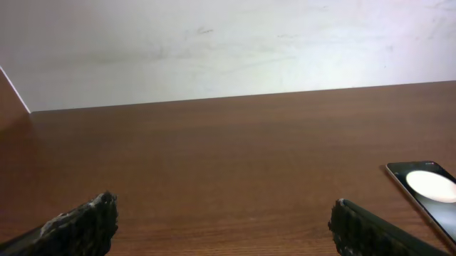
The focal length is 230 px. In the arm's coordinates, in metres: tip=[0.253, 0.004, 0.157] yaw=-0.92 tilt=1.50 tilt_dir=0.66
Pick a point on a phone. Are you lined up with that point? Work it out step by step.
Phone: at (426, 181)
Where the gripper would land if it went straight down: below the picture
Error right in the picture ~ 0.254 m
Error up in the picture ~ 0.167 m
Picture right, in the arm's axes = (cos(yaw), sin(yaw)) = (cos(-0.92), sin(-0.92)) = (0.606, -0.796)
Picture up, in the arm's axes = (-sin(yaw), cos(yaw)) = (0.796, 0.606)
Move = error right * picture right + error up * picture up = 0.254 * (0.606, -0.796) + 0.167 * (0.796, 0.606) = (0.287, -0.101) m
New position = tip + move = (0.253, 0.004) + (0.287, -0.101) = (0.540, -0.097) m
Distance to move = sqrt(0.287**2 + (-0.101)**2) = 0.304 m
Lined up (within 0.02 m)? 0.304 >= 0.02, so no
